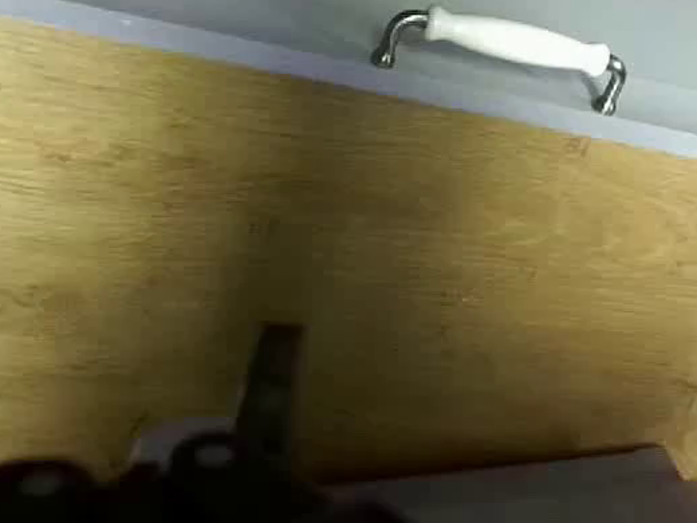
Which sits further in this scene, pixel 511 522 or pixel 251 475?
pixel 511 522

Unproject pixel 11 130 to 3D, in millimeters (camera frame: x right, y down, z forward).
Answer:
(-129, -50, 381)

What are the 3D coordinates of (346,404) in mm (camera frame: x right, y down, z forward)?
(-1, 70, 482)

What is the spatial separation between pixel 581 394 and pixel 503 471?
0.189 feet

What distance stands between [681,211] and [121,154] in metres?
0.252

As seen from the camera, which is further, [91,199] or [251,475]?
[91,199]

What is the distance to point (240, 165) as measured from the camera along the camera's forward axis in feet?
1.327

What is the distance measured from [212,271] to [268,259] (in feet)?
0.082

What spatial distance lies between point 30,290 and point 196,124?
10.5 centimetres

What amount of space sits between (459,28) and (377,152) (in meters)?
0.072

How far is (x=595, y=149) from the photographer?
1.403 ft

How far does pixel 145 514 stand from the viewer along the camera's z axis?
4.52 inches

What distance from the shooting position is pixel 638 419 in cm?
52.1

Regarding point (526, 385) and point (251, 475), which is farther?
point (526, 385)

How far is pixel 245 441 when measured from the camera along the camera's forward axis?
0.127 m

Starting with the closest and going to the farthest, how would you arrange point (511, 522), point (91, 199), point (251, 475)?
point (251, 475)
point (91, 199)
point (511, 522)

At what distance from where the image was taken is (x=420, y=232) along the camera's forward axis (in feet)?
1.429

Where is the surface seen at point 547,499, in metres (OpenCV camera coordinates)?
(0.101, 0.120, 0.493)

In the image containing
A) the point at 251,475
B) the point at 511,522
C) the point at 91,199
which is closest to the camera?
the point at 251,475

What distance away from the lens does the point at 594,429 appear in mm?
520

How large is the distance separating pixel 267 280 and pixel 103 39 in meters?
0.127

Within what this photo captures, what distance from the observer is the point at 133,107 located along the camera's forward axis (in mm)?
384

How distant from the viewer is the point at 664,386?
20.15 inches
